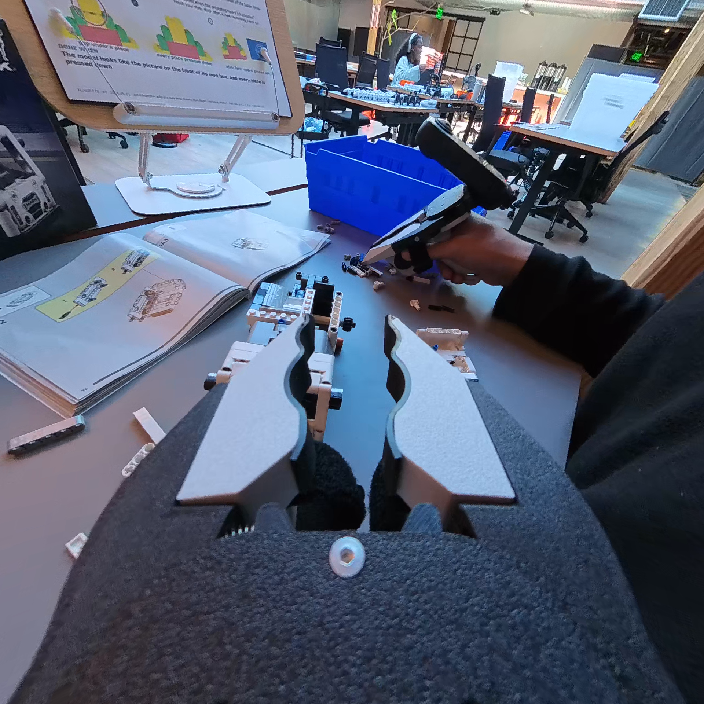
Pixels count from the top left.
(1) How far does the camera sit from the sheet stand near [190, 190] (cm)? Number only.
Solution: 50.6
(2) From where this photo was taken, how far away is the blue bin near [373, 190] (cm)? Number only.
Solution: 46.4
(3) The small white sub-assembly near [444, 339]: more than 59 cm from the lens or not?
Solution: No.
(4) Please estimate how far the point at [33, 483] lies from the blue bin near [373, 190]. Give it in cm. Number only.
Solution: 49.4
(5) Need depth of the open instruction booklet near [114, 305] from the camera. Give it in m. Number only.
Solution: 0.292
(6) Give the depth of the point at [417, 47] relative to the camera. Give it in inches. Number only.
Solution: 137.6
